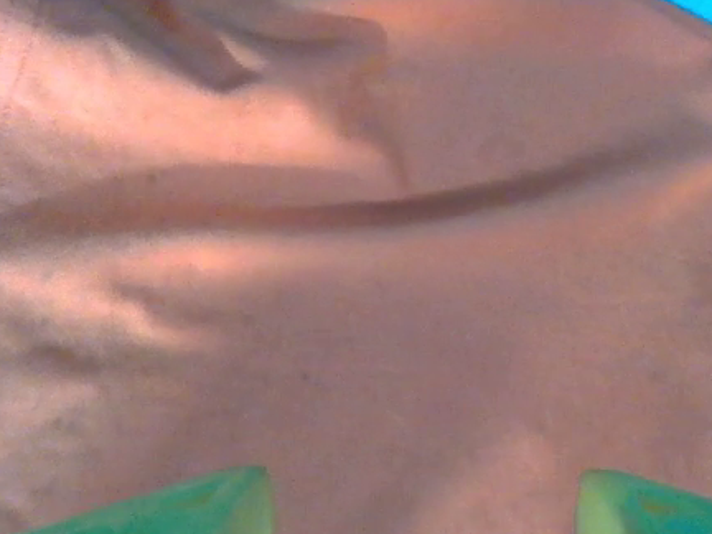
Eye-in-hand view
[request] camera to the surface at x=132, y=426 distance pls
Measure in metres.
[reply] I'd say 0.227 m.
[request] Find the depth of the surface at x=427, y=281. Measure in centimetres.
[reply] The camera is 27.3 cm from the surface at x=427, y=281.
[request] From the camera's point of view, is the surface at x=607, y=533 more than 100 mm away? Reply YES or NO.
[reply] NO.
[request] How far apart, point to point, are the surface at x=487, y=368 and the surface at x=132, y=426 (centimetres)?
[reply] 14.7 cm
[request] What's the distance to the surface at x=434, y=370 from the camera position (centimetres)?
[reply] Close to 27.4 cm.
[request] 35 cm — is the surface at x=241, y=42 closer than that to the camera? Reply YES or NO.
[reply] YES.
